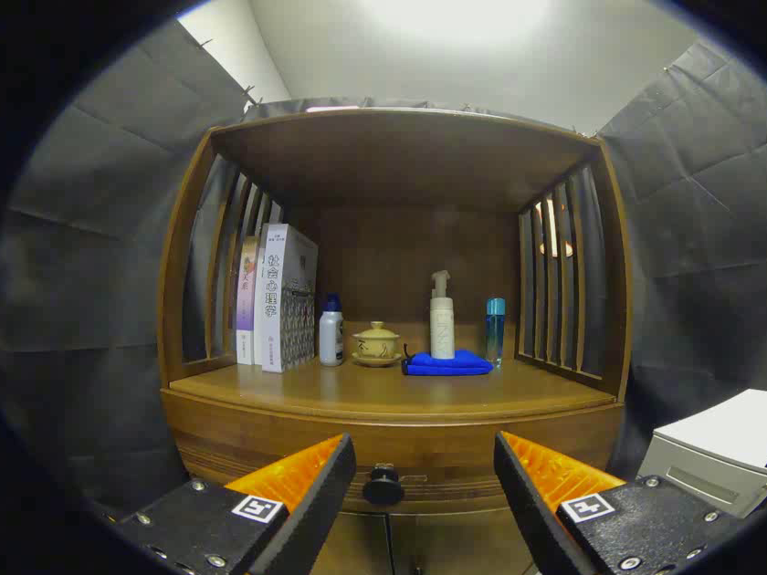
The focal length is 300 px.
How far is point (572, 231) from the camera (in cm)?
38.8
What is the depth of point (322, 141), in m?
0.333
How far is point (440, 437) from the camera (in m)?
0.264
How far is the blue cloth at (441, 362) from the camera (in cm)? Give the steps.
Physical span ≈ 13.2 cm
Edges: (404, 362), (488, 362)
Span in the image = 488 - 404 = 84 px
Distance from the camera = focal length · physical span / span in the image = 300 · 13.2 / 84 = 47.1 cm
